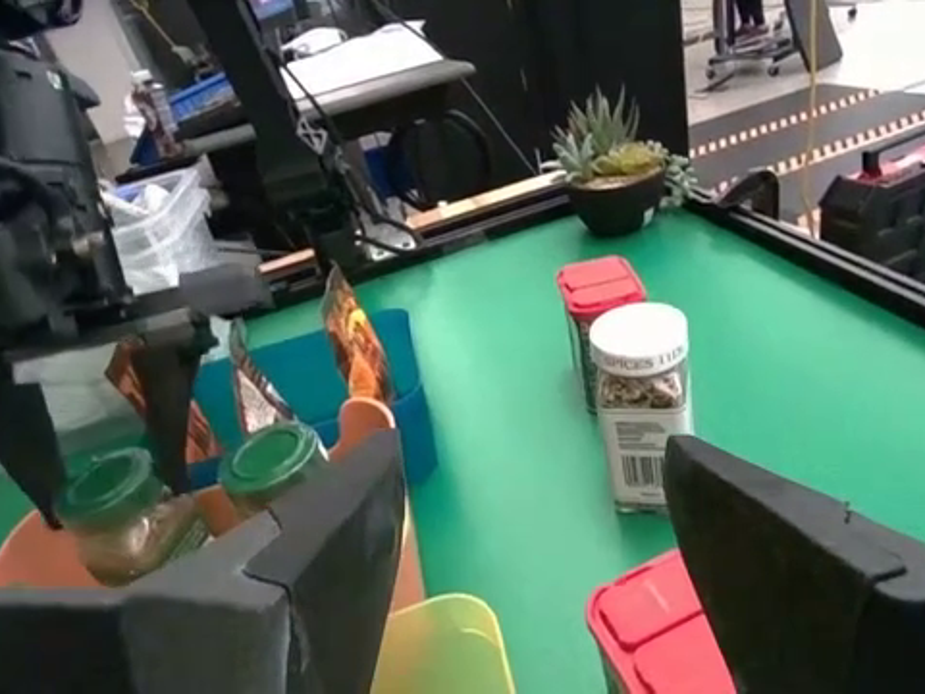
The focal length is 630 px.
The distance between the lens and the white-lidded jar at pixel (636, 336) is 11.3 inches.
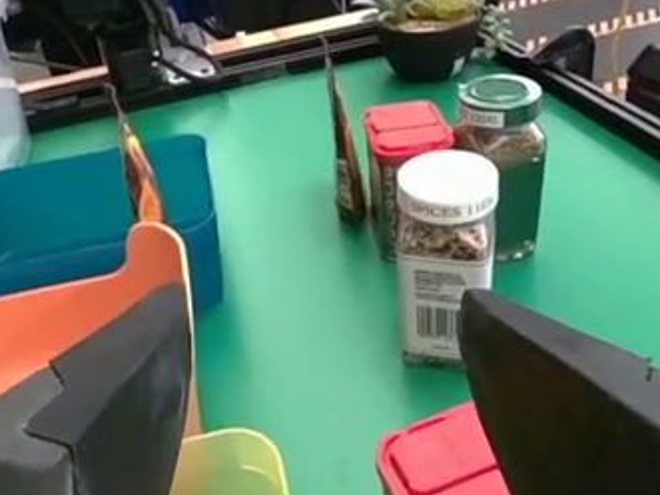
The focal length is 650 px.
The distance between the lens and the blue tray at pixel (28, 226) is 18.9 inches.
